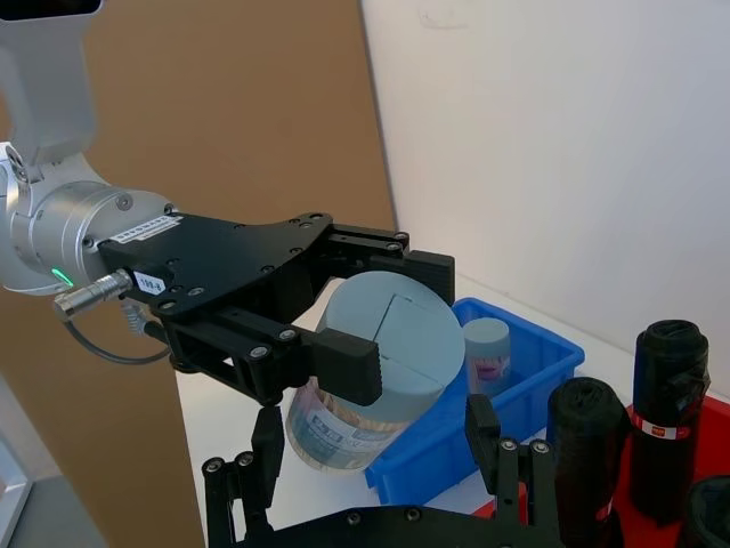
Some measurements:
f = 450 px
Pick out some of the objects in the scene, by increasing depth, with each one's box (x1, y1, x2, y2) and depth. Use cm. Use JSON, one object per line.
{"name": "small container", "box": [286, 272, 464, 473], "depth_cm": 15.0}
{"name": "black plastic bag roll", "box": [548, 378, 631, 548], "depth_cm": 23.4}
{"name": "black plastic bag roll", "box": [630, 320, 709, 525], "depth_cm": 28.4}
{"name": "blue plastic bin", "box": [365, 298, 585, 505], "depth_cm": 37.7}
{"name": "small container", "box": [463, 317, 511, 397], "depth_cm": 46.0}

